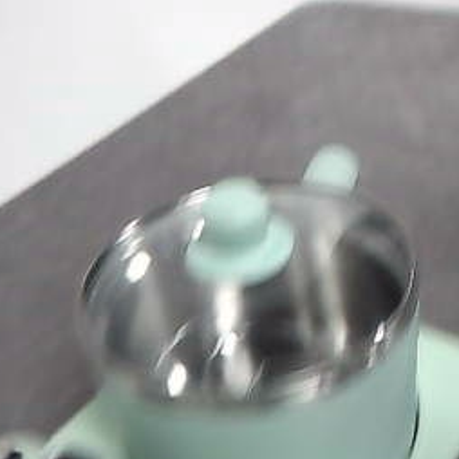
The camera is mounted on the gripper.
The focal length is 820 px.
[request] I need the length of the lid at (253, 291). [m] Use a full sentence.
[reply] The longest measurement of the lid at (253, 291) is around 0.154 metres.
